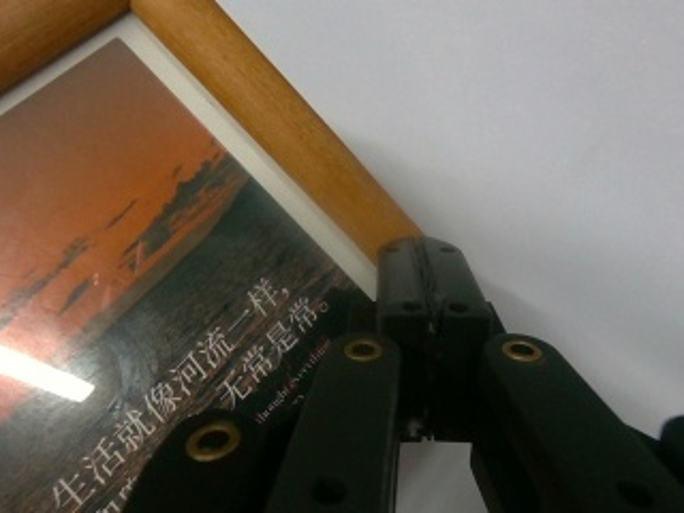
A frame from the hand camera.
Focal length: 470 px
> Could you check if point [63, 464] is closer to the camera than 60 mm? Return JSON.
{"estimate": false}
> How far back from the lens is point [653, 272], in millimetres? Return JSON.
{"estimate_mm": 129}
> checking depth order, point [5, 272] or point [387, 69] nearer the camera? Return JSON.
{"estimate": "point [5, 272]"}
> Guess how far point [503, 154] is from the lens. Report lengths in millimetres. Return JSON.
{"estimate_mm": 157}
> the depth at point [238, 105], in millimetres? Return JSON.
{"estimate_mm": 98}
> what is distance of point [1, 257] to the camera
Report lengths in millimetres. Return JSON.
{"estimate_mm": 89}
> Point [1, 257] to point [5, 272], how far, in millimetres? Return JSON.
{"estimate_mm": 3}
